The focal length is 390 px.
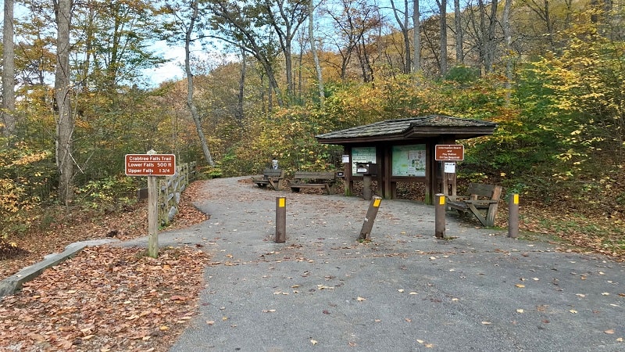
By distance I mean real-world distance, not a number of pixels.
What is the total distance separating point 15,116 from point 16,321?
11.8m

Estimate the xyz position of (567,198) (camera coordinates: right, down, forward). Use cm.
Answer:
(802, 70, 1227)

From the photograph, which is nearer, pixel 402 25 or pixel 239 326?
pixel 239 326

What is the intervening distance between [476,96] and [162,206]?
1233 centimetres

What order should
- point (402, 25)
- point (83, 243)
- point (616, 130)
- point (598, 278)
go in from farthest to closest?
point (402, 25), point (616, 130), point (83, 243), point (598, 278)

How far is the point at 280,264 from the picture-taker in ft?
20.6

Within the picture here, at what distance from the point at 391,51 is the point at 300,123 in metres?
19.0

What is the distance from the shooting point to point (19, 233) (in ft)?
33.5

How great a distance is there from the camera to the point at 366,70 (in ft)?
111

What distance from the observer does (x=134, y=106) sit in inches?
741

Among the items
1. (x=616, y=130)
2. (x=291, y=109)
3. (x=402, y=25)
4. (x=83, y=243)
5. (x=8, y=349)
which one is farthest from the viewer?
(x=402, y=25)

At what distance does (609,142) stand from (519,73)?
13.4ft

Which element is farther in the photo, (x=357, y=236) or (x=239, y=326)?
(x=357, y=236)

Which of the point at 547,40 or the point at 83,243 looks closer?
the point at 83,243

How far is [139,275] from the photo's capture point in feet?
18.8

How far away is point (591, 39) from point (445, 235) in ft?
34.7

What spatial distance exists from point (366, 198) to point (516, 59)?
28.6 feet

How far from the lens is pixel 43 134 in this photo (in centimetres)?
1311

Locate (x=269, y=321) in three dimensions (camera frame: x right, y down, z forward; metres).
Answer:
(-0.45, 1.54, 4.12)

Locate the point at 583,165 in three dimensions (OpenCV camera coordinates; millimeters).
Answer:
(8610, -335, 12422)

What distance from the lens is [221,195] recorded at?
16.1 meters

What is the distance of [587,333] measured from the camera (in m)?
3.76

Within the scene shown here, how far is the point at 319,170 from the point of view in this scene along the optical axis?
1877cm
